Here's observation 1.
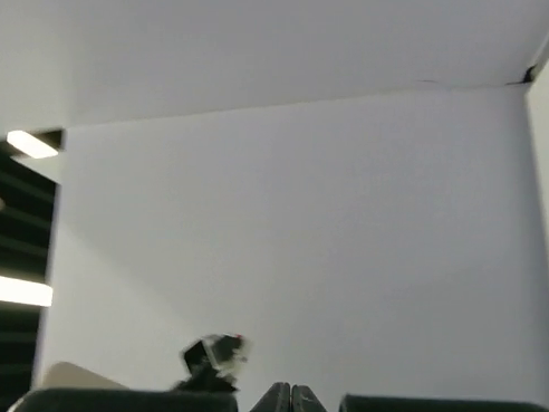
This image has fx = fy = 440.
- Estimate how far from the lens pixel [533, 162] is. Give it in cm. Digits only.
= 75.2
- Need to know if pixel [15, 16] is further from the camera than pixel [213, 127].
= no
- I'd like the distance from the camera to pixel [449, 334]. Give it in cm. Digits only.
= 72.3
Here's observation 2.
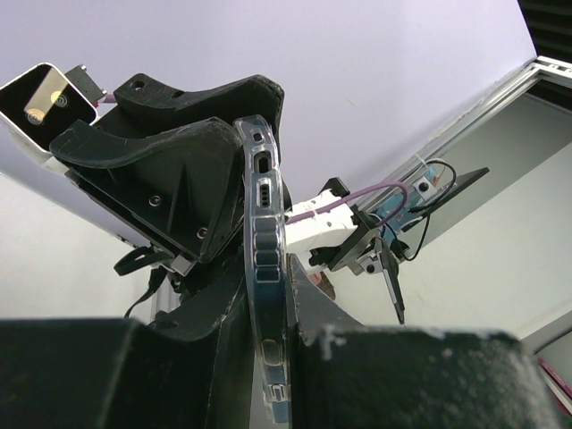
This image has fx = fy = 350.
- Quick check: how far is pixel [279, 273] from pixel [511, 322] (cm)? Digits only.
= 254.1
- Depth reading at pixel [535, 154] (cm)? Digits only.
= 257.8
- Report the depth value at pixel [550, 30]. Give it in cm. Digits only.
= 236.3
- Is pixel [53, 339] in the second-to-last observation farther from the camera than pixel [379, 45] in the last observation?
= yes
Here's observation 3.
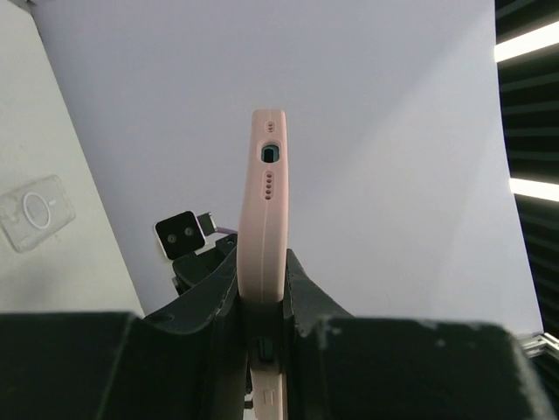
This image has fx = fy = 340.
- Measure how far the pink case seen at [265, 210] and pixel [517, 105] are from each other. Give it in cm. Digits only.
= 270.2
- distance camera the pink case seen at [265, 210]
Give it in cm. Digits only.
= 8.5
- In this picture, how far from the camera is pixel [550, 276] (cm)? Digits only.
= 238.7
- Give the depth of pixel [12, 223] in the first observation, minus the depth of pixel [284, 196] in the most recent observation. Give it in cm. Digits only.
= 277.7
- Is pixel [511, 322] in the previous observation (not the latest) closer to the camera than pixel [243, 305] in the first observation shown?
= no
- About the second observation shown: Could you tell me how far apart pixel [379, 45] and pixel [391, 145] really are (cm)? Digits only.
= 23.2
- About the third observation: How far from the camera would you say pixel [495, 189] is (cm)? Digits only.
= 83.4
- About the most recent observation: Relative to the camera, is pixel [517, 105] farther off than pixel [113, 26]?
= yes
